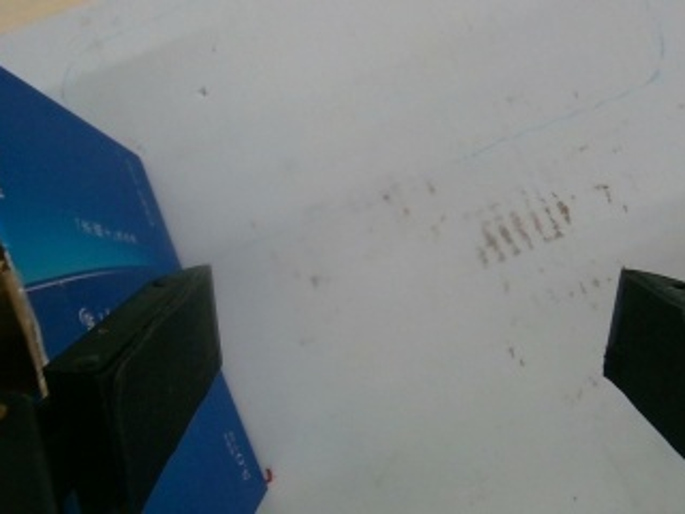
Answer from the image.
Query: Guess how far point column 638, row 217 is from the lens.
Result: 12.4 inches
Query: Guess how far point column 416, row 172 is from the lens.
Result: 12.6 inches
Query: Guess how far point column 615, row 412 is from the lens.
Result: 12.2 inches
